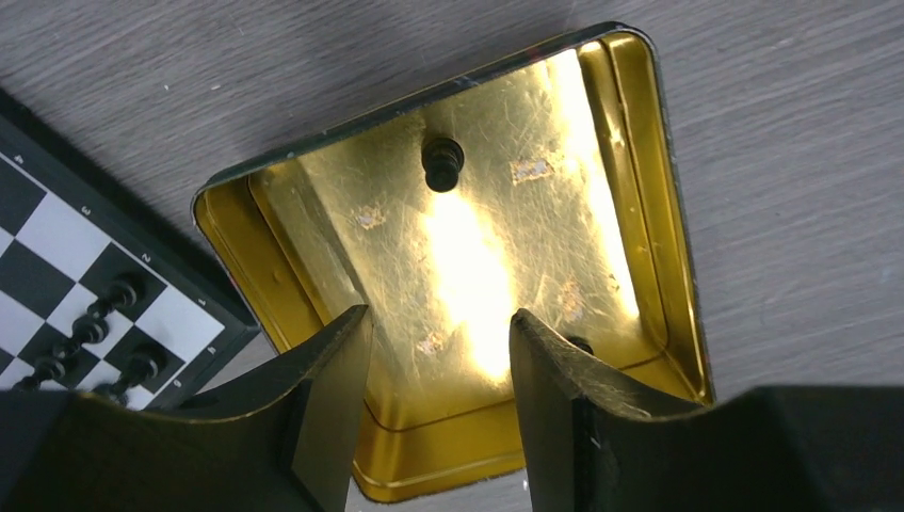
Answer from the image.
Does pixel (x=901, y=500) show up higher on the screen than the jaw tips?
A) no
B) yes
A)
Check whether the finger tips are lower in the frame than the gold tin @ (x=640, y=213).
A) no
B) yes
B)
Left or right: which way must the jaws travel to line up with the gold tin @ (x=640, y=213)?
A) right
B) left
A)
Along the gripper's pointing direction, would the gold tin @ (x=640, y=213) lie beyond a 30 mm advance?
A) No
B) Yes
B)
